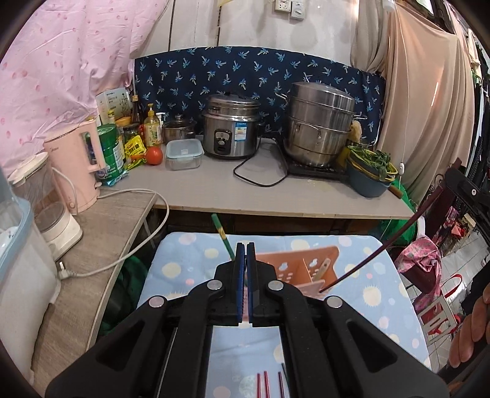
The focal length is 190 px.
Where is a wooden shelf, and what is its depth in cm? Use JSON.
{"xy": [100, 244], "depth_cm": 33.5}
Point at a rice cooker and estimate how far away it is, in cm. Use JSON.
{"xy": [231, 131], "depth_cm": 69.6}
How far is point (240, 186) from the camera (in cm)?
63.2
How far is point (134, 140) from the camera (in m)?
0.71
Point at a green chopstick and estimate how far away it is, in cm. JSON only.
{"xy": [223, 238], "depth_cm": 26.1}
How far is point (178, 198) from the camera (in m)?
0.55
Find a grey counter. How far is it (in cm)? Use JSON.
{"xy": [276, 196], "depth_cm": 60.9}
